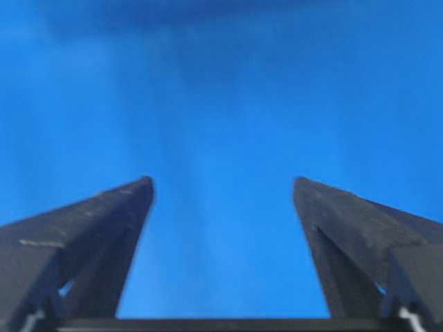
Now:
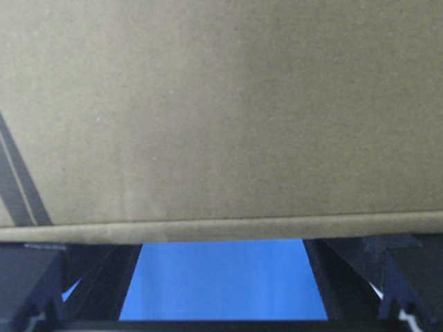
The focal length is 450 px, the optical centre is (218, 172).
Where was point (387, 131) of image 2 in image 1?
out of view
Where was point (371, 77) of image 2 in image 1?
out of view
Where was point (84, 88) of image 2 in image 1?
out of view
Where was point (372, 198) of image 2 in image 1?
out of view
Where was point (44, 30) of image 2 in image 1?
out of view
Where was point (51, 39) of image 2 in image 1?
out of view
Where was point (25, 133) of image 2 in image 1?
out of view
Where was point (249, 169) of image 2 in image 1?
out of view
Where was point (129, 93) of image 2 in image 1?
out of view
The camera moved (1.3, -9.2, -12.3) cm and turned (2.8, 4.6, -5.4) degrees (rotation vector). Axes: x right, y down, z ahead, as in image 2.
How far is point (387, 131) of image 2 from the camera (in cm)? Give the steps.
Match in image 1: out of view, so can't triangulate
Depth: about 8.8 cm
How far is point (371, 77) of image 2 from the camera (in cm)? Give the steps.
Match in image 1: out of view, so can't triangulate
Depth: about 8.2 cm
